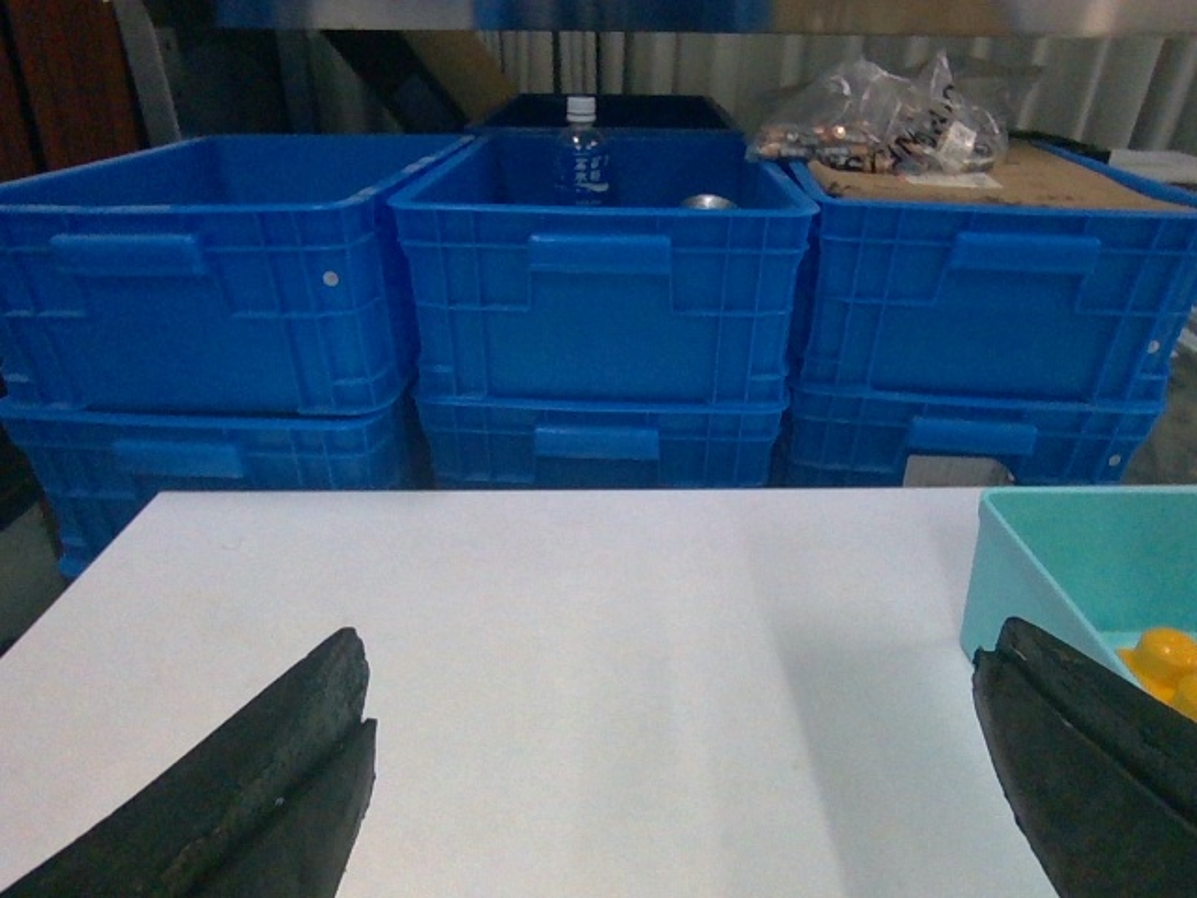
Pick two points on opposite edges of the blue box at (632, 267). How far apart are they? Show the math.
Real span ≈ 28.8 cm
Edge pixels: (413, 264), (796, 270)
Apparent span = √((796 − 413)² + (270 − 264)²) = 383 px
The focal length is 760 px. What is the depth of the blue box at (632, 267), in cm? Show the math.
Depth = focal length × real span / apparent span = 760 × 28.8 / 383 = 57.1 cm
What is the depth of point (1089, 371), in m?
0.629
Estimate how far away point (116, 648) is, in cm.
45.2
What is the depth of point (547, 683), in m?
0.427
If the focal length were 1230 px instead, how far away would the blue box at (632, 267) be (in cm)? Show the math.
Depth = focal length × real span / apparent span = 1230 × 28.8 / 383 = 92.5 cm
